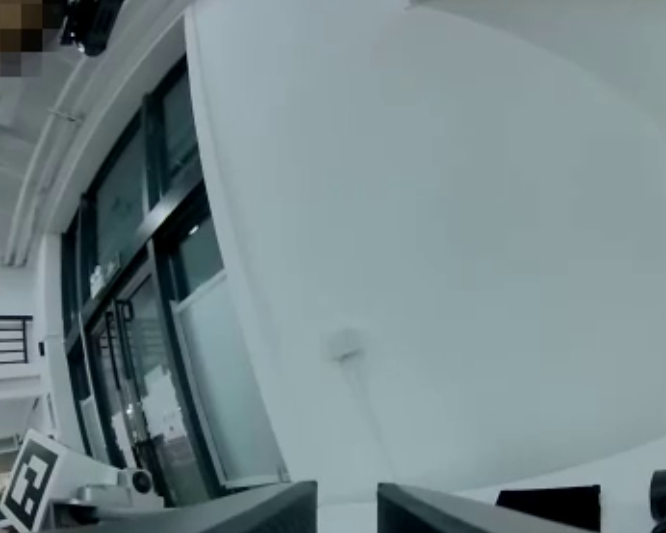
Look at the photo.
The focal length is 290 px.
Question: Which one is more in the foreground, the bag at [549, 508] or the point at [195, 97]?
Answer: Looks like the bag at [549, 508].

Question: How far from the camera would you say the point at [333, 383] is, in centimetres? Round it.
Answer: It's roughly 87 cm from the lens.

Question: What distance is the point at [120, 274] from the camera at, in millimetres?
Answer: 2311 mm.

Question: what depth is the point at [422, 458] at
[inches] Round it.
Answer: 27 in or so.

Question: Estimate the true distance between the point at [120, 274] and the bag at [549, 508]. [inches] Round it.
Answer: Roughly 120 in in a straight line.

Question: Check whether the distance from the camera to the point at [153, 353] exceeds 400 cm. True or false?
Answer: False

